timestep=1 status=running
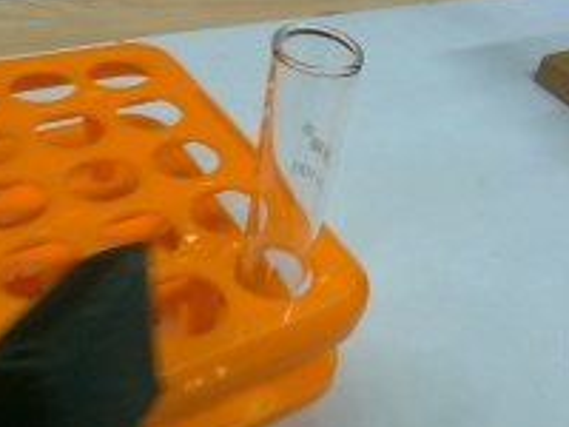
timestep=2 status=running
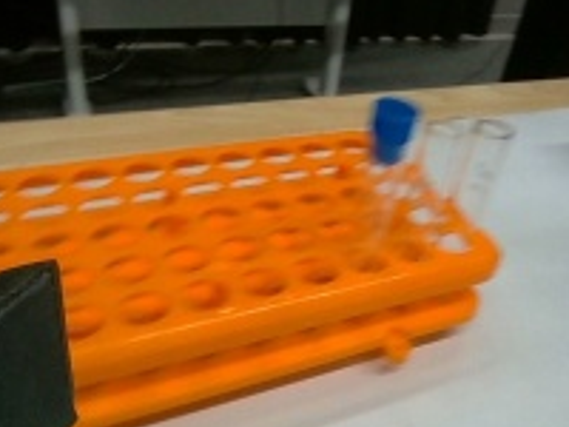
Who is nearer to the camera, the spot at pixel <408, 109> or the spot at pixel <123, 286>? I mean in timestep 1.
the spot at pixel <123, 286>
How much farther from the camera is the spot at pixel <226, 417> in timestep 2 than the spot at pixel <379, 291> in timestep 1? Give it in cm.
3.3 centimetres
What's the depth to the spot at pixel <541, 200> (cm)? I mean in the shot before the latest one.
roughly 25.8 centimetres
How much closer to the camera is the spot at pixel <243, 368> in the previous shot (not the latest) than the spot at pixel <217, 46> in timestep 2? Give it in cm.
217.6 centimetres
